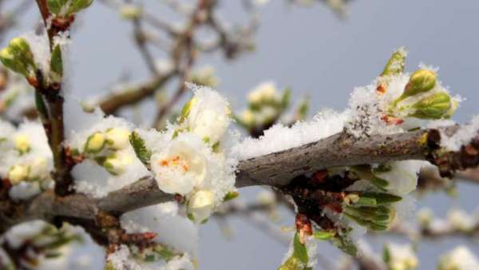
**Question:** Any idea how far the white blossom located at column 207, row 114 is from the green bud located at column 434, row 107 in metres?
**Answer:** 0.049m.

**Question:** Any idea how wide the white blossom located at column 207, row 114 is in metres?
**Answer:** 0.010m.

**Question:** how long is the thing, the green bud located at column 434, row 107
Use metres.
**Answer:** 0.010m.

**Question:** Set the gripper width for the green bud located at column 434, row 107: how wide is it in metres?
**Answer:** 0.005m.

